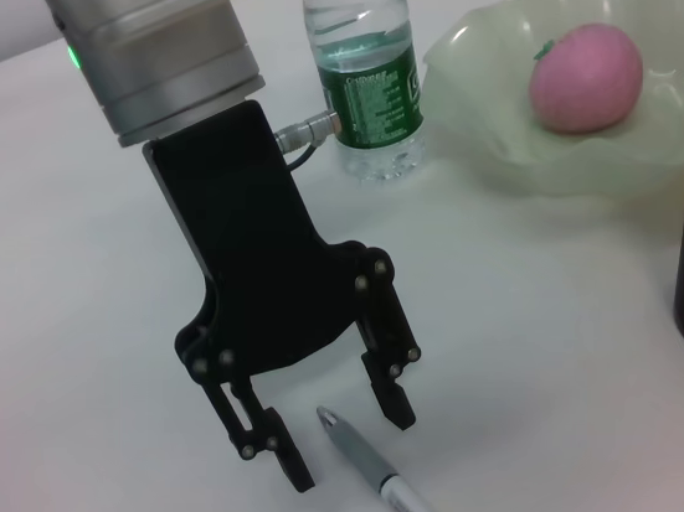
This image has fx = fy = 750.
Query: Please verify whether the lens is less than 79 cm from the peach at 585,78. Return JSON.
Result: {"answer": true}
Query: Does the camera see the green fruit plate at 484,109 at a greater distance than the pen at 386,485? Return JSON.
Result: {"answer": true}
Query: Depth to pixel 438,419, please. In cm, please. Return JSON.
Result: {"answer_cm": 34.1}
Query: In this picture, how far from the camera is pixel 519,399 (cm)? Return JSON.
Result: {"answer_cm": 34.1}
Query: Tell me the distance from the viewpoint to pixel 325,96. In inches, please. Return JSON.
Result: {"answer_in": 18.2}
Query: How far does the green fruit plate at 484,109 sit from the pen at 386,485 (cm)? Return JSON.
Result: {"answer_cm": 28.0}
